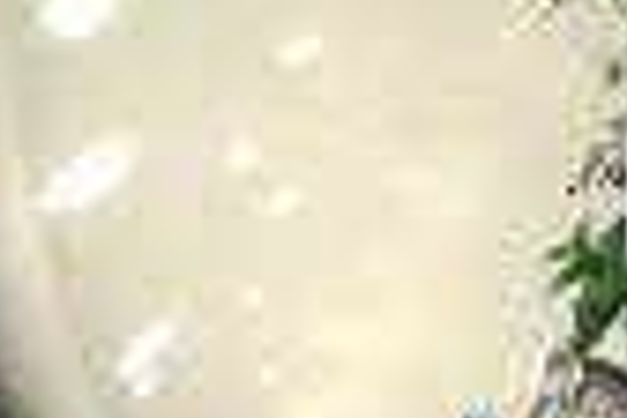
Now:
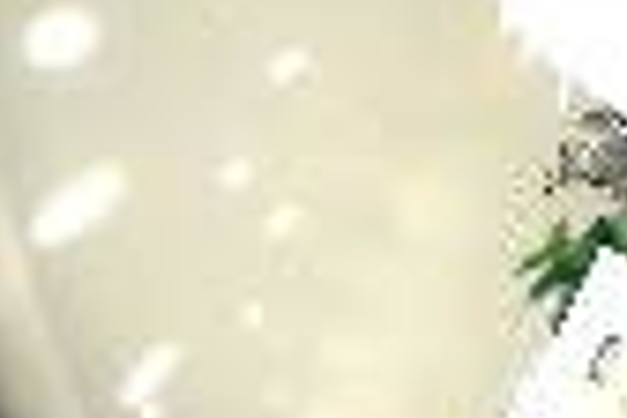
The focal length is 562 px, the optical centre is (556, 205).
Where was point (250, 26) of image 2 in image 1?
[265, 9]
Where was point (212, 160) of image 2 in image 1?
[220, 140]
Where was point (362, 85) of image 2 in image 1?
[380, 73]
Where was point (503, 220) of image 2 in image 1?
[511, 218]
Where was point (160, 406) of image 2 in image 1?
[156, 380]
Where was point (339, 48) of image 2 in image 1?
[360, 35]
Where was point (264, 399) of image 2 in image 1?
[264, 376]
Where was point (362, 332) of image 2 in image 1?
[366, 313]
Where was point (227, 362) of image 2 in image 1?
[229, 338]
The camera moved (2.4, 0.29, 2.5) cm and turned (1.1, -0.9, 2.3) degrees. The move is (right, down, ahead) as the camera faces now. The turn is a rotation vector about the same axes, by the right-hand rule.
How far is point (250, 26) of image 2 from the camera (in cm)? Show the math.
Match in image 1: (265, 9)
Lens distortion: too large to triangulate
Depth by eye ≈ 67.0 cm
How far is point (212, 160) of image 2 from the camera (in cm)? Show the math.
Match in image 1: (220, 140)
Lens distortion: too large to triangulate
Depth by eye ≈ 79.0 cm
